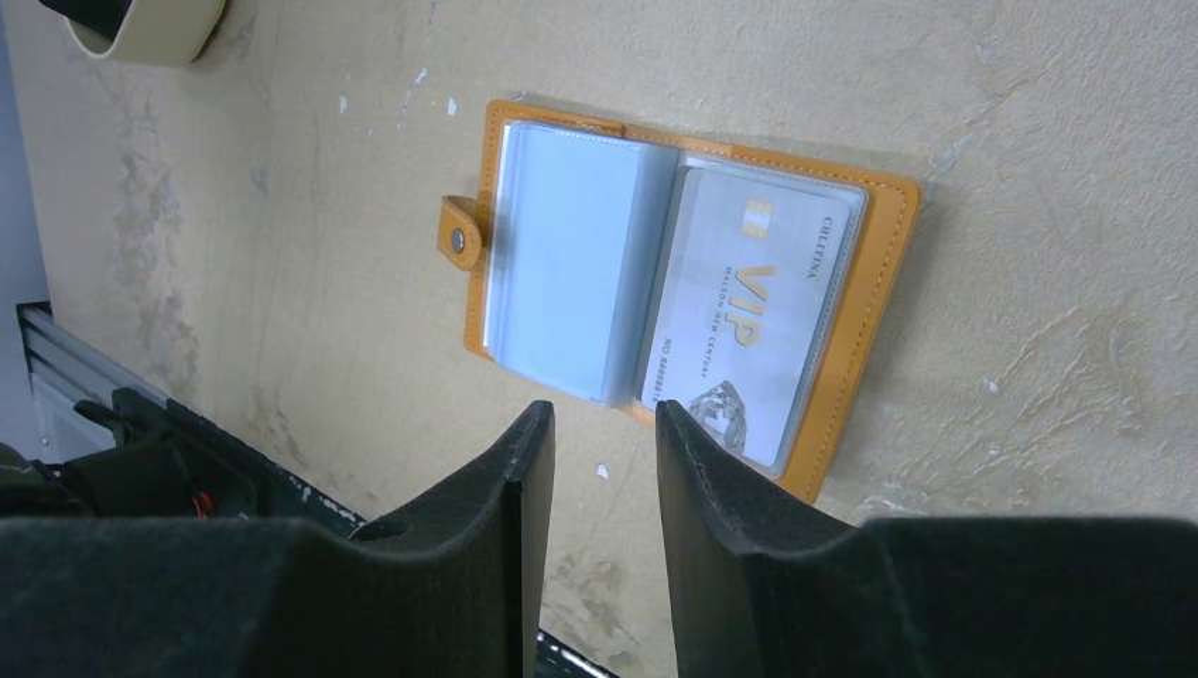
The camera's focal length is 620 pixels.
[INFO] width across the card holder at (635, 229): 9.7 cm.
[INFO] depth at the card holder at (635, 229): 20.6 cm.
